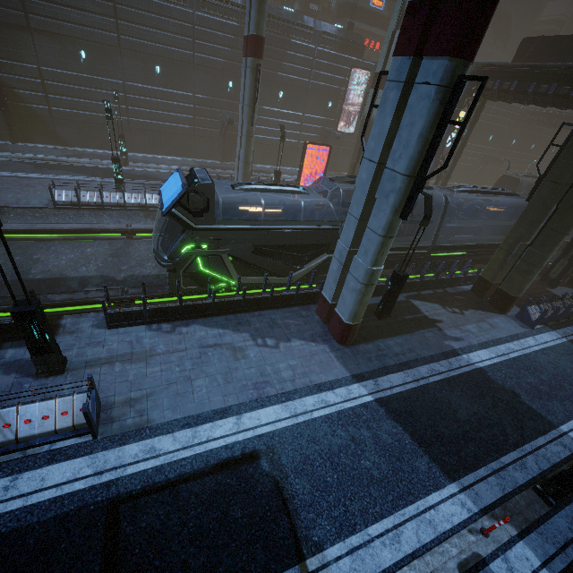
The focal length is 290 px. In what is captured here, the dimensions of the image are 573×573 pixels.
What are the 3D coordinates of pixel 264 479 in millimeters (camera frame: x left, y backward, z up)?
(543, -7094, -4777)

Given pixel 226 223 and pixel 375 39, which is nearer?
pixel 226 223

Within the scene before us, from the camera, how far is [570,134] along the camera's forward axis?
41.4 feet

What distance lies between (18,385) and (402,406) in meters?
11.5

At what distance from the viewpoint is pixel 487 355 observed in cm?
1250

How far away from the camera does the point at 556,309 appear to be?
14875 mm

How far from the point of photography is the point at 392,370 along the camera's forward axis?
35.6 ft

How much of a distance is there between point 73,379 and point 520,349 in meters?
17.8

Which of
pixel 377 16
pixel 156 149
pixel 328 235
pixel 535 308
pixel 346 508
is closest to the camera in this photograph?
pixel 346 508

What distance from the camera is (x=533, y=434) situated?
956 cm

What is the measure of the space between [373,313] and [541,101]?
808 inches

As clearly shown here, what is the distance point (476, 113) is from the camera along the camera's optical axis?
25328 millimetres

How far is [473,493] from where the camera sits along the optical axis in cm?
768

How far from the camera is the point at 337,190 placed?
30.9 metres

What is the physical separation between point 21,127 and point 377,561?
36897mm

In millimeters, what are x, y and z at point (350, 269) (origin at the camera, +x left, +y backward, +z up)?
(-2280, -10203, 590)

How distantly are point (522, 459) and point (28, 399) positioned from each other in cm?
1433

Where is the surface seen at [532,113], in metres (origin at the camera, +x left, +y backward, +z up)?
(-37.69, -43.94, 26.57)

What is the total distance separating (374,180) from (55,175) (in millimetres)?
23182

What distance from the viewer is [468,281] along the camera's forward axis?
17578 millimetres

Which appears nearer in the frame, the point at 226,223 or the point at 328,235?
the point at 226,223

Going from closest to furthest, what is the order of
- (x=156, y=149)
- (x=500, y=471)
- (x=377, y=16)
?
(x=500, y=471) → (x=156, y=149) → (x=377, y=16)

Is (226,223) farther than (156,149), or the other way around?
(156,149)
